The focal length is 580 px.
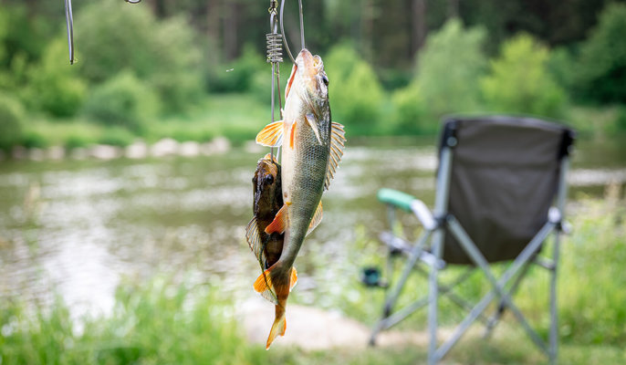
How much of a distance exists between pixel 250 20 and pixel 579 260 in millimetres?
34132

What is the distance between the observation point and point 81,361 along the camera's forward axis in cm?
344

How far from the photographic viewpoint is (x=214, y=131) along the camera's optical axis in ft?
84.2

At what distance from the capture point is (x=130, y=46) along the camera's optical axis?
31.3 meters

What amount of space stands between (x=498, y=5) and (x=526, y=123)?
1656 inches

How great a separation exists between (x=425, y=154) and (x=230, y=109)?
12937mm

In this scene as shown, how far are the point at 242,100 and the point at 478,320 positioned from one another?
28417 millimetres

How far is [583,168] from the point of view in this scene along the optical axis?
17266 mm

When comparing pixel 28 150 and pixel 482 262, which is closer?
pixel 482 262

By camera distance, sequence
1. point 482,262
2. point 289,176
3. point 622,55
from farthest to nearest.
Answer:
point 622,55 → point 482,262 → point 289,176

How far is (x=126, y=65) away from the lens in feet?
103

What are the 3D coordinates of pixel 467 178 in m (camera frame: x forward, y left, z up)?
(3.55, -0.95, 0.03)

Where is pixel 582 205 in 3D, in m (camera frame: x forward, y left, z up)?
(11.27, -5.28, -0.46)

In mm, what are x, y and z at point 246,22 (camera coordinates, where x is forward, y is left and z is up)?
(37781, 4339, 10504)

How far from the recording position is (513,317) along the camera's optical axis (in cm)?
477

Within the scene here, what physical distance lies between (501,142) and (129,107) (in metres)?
24.2

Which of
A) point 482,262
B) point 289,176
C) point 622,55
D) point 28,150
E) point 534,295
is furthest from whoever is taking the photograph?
point 622,55

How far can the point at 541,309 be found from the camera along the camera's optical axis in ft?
15.6

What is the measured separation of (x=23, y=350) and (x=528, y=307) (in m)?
3.79

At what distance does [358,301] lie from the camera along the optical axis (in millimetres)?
5312

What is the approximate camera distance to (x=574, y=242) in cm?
576

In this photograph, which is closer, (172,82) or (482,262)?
(482,262)

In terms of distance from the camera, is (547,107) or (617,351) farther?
(547,107)
